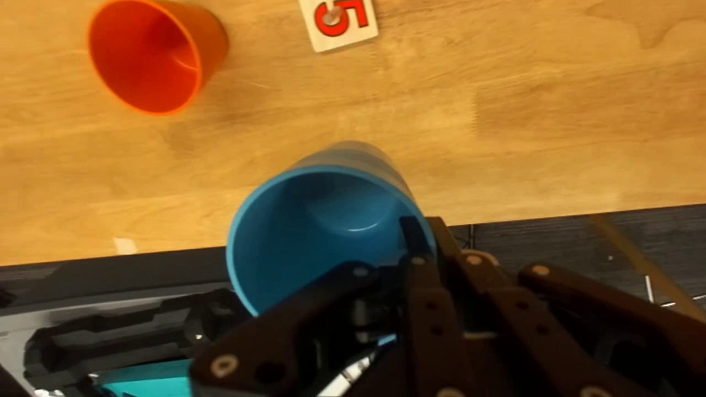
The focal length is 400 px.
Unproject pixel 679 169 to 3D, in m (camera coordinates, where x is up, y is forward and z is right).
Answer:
(0.028, 0.367, 0.295)

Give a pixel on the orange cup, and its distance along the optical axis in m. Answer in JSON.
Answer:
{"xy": [151, 61], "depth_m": 0.330}

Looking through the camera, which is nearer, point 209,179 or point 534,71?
point 534,71

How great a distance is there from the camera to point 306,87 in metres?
0.361

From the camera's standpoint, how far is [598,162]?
0.371 m

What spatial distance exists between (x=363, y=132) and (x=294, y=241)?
20.3 centimetres

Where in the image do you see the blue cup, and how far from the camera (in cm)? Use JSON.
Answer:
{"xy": [314, 231], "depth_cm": 21.4}

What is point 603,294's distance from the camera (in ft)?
0.358

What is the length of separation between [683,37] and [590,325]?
0.324 m

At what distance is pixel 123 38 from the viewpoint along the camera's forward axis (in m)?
0.300

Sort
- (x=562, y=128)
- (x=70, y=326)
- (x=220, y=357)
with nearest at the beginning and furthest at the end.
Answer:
(x=220, y=357) → (x=562, y=128) → (x=70, y=326)

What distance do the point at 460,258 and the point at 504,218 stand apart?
30.6cm

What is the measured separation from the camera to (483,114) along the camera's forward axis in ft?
1.176

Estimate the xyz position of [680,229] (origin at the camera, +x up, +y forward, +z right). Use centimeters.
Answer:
(-9.2, 128.1, 103.4)

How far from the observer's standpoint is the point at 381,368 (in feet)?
0.283

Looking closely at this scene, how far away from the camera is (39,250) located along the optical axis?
49.2cm

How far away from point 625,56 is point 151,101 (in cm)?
37.0

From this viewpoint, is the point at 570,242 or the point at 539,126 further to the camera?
the point at 570,242

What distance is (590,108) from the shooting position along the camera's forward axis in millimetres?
347
